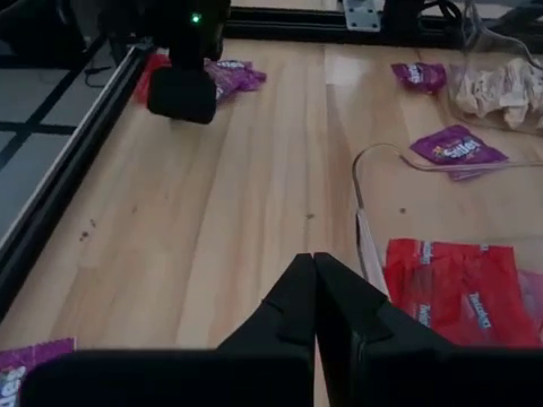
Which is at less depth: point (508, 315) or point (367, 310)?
point (367, 310)
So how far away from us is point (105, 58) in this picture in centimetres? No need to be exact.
213
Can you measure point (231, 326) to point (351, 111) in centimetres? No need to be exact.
30
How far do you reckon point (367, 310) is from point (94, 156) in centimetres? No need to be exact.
38
